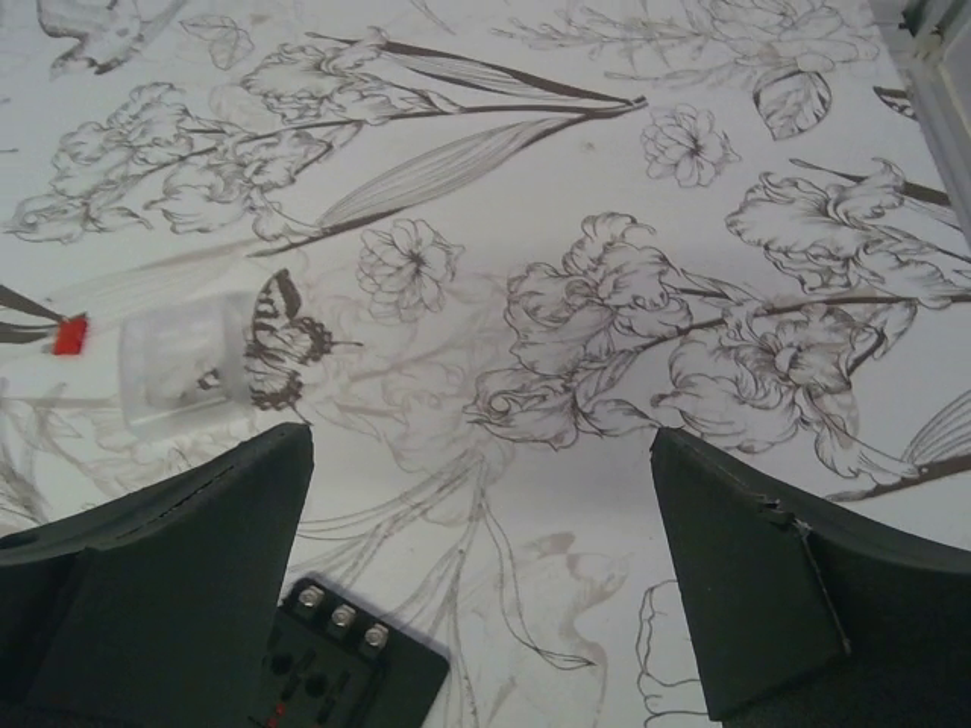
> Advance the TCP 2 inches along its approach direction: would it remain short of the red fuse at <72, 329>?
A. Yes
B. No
A
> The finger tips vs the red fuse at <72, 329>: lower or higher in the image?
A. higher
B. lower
B
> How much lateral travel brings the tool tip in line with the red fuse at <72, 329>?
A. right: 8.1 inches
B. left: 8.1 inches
B
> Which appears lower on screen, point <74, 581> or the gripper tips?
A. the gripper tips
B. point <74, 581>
B
